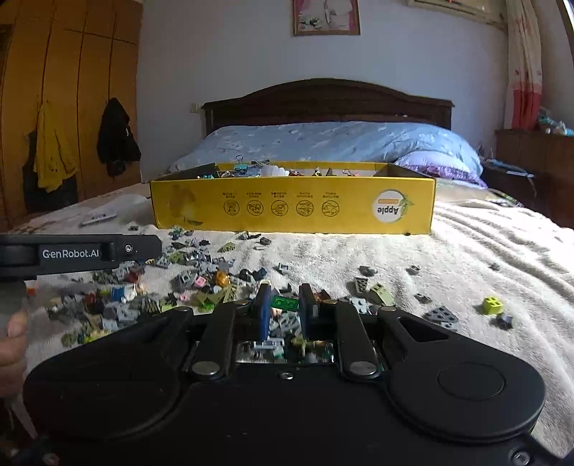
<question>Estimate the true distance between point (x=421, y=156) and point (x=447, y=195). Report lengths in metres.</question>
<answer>I get 0.56 m.</answer>
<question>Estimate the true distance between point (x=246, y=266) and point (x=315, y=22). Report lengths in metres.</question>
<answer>I get 2.36 m.</answer>
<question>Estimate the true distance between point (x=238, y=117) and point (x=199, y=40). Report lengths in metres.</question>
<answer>I get 0.97 m.</answer>
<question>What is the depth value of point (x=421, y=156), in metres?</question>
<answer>I'd say 1.20 m.</answer>
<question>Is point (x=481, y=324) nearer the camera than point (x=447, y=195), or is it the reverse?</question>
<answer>Point (x=481, y=324) is nearer.</answer>
